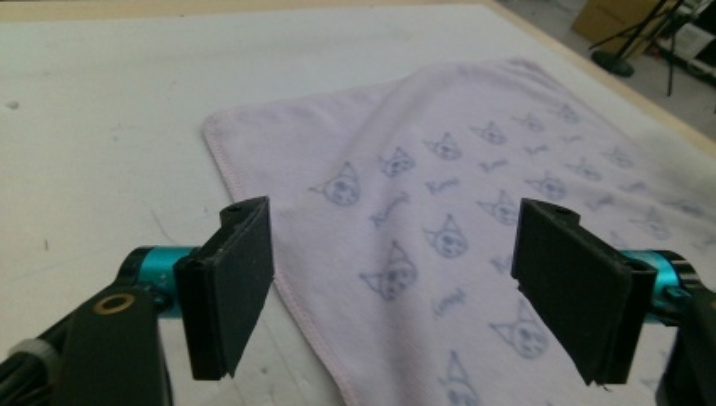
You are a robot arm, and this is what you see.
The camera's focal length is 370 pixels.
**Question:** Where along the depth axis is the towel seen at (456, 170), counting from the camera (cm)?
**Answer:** 25.6 cm

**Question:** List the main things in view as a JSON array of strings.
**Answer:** ["patterned cloth", "white tabletop", "gripper jaws", "cardboard box", "black stand"]

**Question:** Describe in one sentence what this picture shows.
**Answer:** A pale pinkish-purple cloth printed with cartoon faces lies on a white tabletop between two black gripper jaws.

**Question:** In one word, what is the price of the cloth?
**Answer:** Unknown

